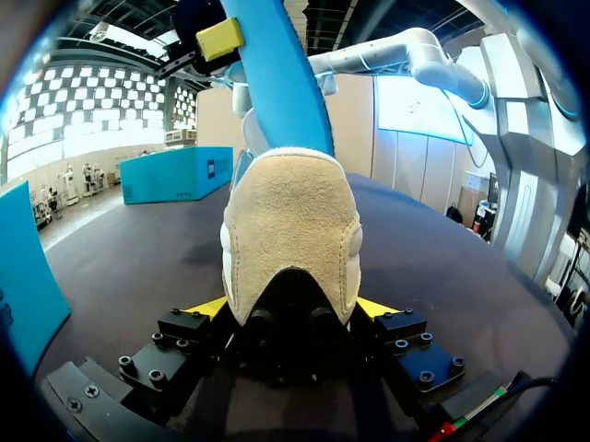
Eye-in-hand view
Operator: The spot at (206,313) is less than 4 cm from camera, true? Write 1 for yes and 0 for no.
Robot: 0
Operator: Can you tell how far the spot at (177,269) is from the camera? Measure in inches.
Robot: The depth is 7.5 in.
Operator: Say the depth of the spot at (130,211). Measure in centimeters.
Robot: Approximately 38.7 cm.
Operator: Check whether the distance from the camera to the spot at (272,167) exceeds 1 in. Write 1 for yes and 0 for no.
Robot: 1
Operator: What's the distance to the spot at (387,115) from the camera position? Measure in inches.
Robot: About 63.8 in.
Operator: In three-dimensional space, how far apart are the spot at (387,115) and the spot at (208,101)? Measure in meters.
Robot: 2.331 m or so.
